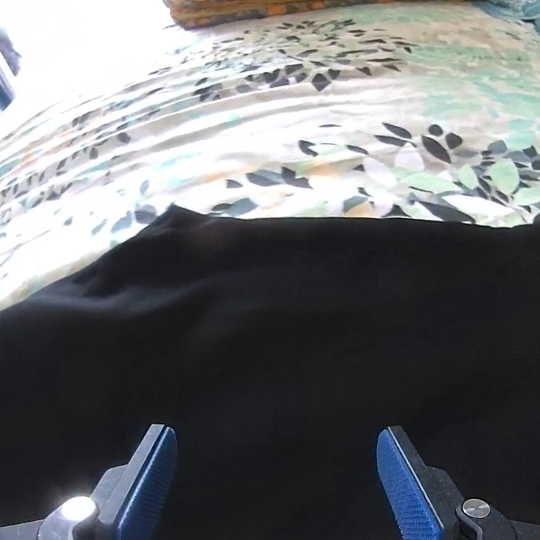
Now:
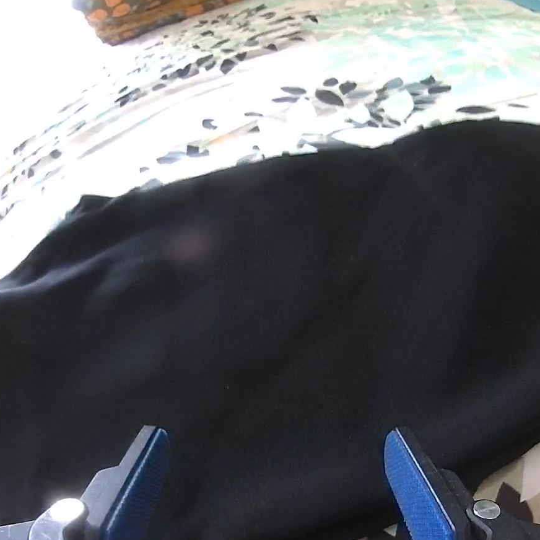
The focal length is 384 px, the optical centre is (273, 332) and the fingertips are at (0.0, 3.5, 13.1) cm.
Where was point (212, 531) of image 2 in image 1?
out of view
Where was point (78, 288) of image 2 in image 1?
[168, 321]
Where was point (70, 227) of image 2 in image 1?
[155, 241]
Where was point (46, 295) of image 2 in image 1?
[124, 319]
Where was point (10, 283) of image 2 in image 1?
[74, 289]
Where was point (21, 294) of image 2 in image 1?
[91, 311]
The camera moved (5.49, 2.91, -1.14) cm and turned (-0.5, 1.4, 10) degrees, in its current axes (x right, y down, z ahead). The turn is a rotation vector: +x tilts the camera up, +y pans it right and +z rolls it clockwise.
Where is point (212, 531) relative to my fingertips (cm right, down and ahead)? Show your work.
Match in image 1: out of view, so can't triangulate
Estimated depth ≈ 13.6 cm
Right of the camera ≈ -2.4 cm
Down from the camera ≈ 7.9 cm
Offset = (right, down, depth) − fingertips = (-2.4, 7.9, 13.6) − (0.0, 3.5, 13.1) = (-2.4, 4.4, 0.5) cm
Between the fingers? no
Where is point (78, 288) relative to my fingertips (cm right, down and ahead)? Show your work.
Match in image 1: (168, 321)
Lens distortion: too large to triangulate
Estimated depth ≈ 20.6 cm
Right of the camera ≈ -11.6 cm
Down from the camera ≈ -2.6 cm
Offset = (right, down, depth) − fingertips = (-11.6, -2.6, 20.6) − (0.0, 3.5, 13.1) = (-11.6, -6.1, 7.5) cm
Between the fingers? no
